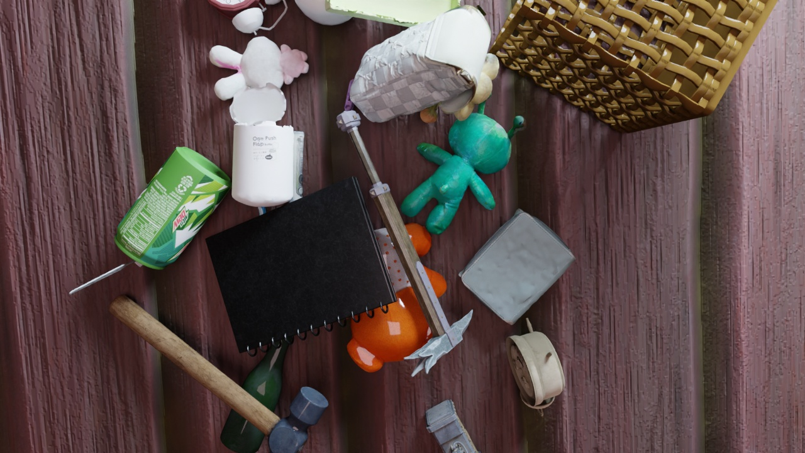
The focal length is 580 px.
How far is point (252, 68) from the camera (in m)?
0.731
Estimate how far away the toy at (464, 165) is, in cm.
74.3
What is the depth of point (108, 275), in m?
0.691
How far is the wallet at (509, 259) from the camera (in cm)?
76.6
